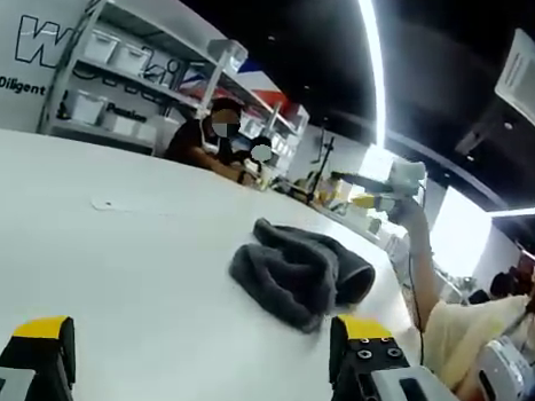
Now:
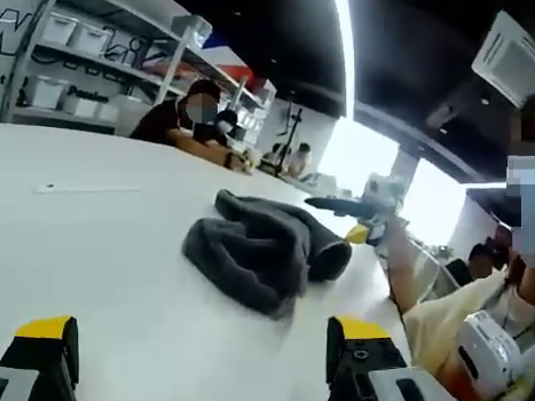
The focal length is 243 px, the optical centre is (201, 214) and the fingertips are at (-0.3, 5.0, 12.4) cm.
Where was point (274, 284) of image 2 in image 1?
[306, 303]
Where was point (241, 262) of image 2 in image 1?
[281, 284]
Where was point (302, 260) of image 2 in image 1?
[331, 283]
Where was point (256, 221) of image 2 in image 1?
[292, 249]
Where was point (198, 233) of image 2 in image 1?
[243, 257]
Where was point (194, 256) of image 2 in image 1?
[240, 277]
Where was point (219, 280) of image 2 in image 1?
[262, 299]
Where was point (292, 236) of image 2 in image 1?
[324, 263]
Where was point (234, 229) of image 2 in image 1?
[274, 255]
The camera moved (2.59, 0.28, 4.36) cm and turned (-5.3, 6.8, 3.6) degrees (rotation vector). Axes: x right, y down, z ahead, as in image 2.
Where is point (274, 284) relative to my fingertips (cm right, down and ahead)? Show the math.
Match in image 1: (306, 303)
Lens distortion: too large to triangulate
Estimated depth: about 24.5 cm
Right of the camera: about 7.9 cm
Down from the camera: about 7.5 cm
Offset = (right, down, depth) - fingertips = (7.9, 7.5, 24.5) - (-0.3, 5.0, 12.4) = (8.2, 2.5, 12.1) cm
Would closing now pinch that exact spot? no
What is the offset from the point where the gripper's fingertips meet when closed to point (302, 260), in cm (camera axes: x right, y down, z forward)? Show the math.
Match in image 1: (331, 283)
Lens distortion: too large to triangulate
Estimated depth: about 22.0 cm
Right of the camera: about 9.9 cm
Down from the camera: about 4.5 cm
Offset = (right, down, depth) - fingertips = (9.9, 4.5, 22.0) - (-0.3, 5.0, 12.4) = (10.2, -0.5, 9.6) cm
Would closing now pinch that exact spot? no
